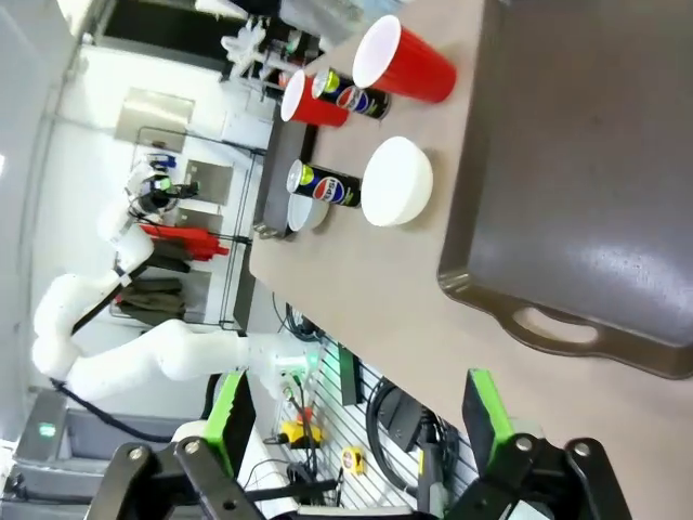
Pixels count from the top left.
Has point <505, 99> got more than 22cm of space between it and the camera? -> yes
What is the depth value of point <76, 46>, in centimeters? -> 296.3cm
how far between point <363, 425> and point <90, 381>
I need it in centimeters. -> 65.8cm
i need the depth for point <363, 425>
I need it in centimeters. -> 77.9cm
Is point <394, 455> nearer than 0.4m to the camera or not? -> no
